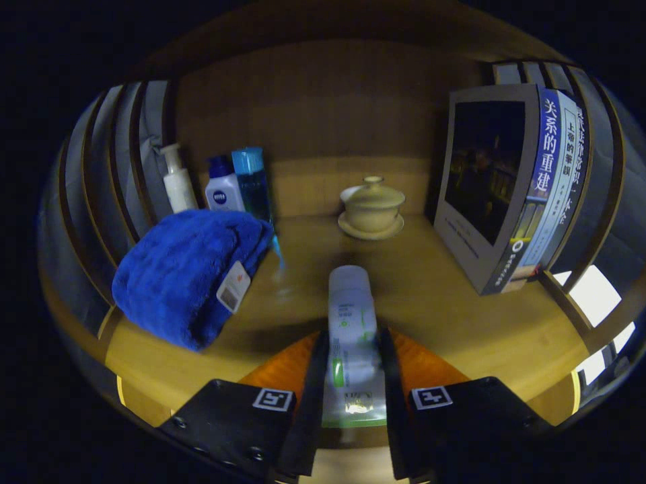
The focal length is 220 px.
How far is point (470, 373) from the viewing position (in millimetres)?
211

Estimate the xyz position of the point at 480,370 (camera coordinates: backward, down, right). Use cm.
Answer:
(-21.0, 22.3, 22.7)

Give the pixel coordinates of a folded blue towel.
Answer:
(188, 272)

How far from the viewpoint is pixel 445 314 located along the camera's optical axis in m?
0.317

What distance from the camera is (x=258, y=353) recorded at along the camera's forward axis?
27.1 cm

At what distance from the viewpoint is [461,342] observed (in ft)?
0.868

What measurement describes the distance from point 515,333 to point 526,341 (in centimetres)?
3.1

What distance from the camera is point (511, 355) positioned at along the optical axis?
209 mm

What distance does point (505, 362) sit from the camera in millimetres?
204

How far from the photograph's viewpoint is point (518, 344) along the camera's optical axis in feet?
0.724

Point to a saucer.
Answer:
[371,235]

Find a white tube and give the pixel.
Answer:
(350, 323)

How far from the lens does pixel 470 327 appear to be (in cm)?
28.4

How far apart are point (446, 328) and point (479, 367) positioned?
0.331 ft

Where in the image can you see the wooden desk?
[444,296]

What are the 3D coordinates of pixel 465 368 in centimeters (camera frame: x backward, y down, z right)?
(-22.2, 21.6, 20.4)
